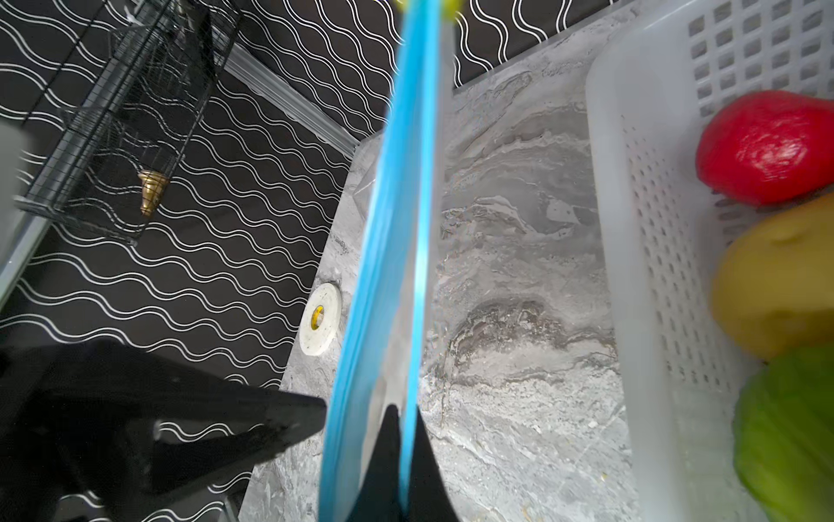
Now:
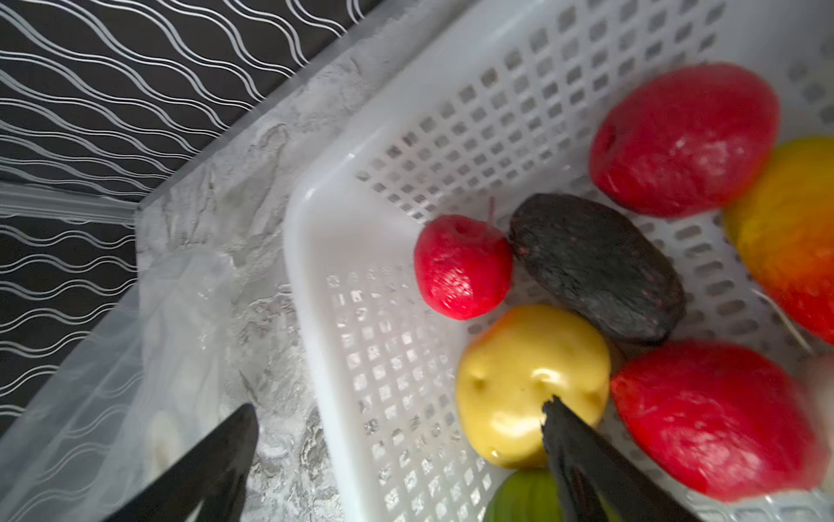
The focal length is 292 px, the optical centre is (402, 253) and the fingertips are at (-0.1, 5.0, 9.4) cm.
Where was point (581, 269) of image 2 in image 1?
out of view
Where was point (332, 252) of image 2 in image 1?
[629, 95]
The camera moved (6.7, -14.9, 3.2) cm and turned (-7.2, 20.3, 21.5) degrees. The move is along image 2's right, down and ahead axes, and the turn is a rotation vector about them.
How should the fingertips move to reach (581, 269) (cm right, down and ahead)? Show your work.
Match in image 1: out of view, so can't triangulate
Estimated depth ≈ 13.5 cm
Right of the camera = (x - centre x) · depth / focal length = (581 - 402) · 13.5 / 292 = 8.3 cm
Down from the camera = (y - centre y) · depth / focal length = (269 - 253) · 13.5 / 292 = 0.7 cm
Offset = (right, down, depth) - fingertips = (8.3, 0.7, 13.5) - (-0.1, 5.0, 9.4) = (8.4, -4.3, 4.1) cm
Would closing now pinch that exact spot? no
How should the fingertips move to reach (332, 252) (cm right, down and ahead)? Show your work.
Match in image 1: (629, 95)
Lens distortion: small
With the camera's turn undone = (629, 95) rotated by (7.2, -20.3, -21.5) degrees = (438, 22)
Parallax in y = 22 - 252 = -230 px
Pixels from centre = 22 - 253 = -231 px
Depth = (focal length · move down - pixels from centre · move ahead) / parallax = (292 · (-14.9) - (-231) · 3.2) / (-230) = (-4350.8 - (-739.2)) / (-230) = -3611.6 / (-230) = 15.7 cm
Right of the camera = (x - centre x) · depth / focal length = (332 - 402) · 15.7 / 292 = -3.8 cm
Down from the camera = (y - centre y) · depth / focal length = (252 - 253) · 15.7 / 292 = -0.1 cm
Offset = (right, down, depth) - fingertips = (-3.8, -0.1, 15.7) - (-0.1, 5.0, 9.4) = (-3.7, -5.1, 6.3) cm
Would closing now pinch that exact spot? no
